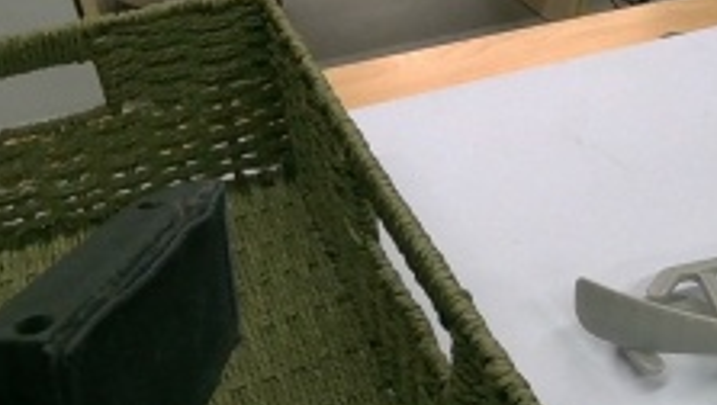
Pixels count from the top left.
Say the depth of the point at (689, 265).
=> Its depth is about 13.7 inches.
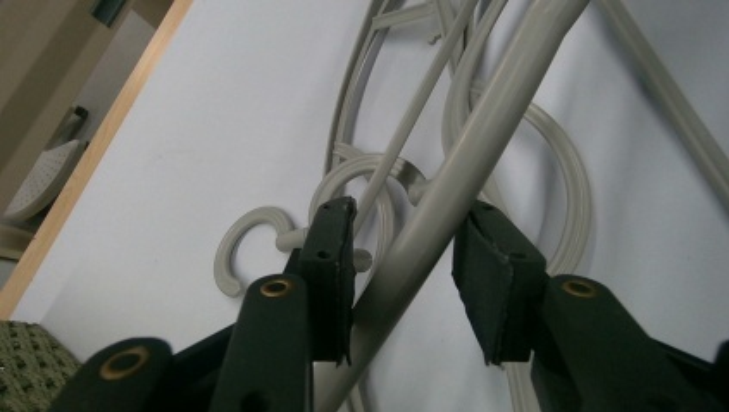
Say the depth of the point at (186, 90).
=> Its depth is about 14.7 inches.
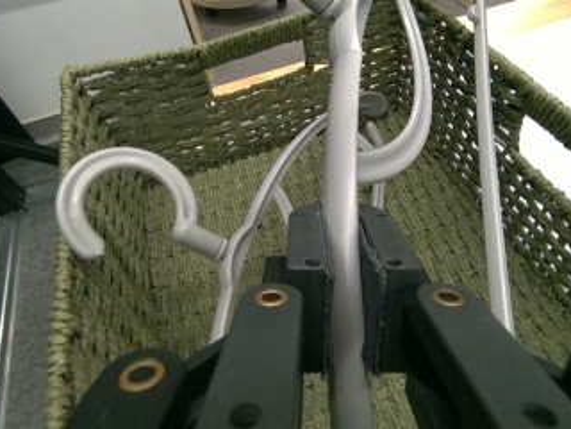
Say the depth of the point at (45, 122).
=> Its depth is about 51.8 inches.
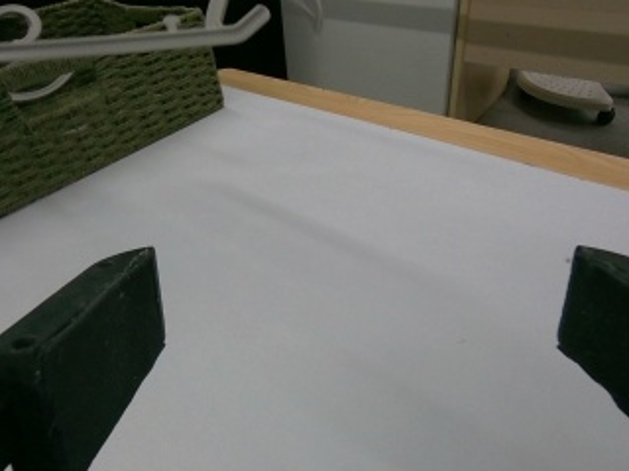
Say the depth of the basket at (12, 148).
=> Its depth is about 15.9 inches.
